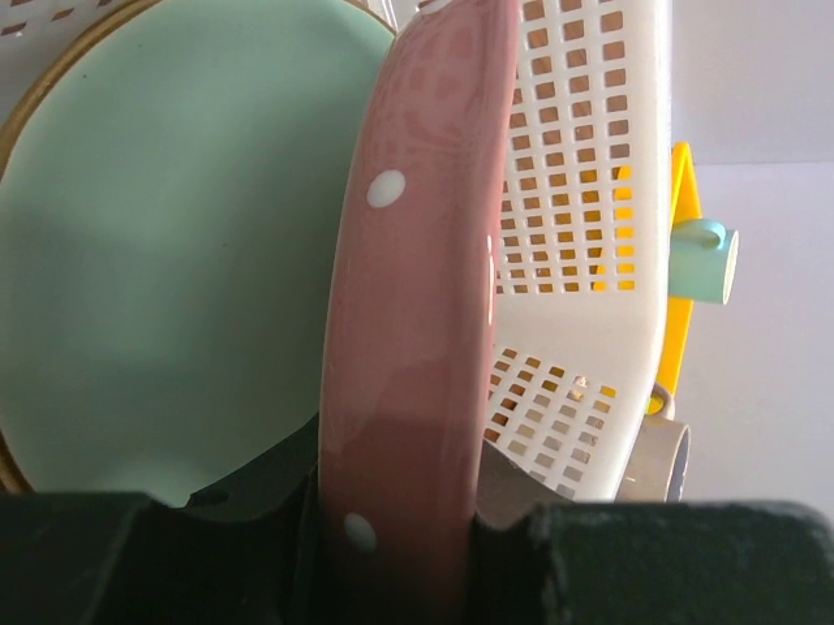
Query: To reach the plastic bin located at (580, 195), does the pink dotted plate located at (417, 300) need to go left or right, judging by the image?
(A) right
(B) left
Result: (A)
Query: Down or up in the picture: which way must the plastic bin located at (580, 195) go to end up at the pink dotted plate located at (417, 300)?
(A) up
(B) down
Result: (B)
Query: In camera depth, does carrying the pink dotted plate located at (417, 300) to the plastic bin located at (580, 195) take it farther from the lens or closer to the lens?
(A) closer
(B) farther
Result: (B)
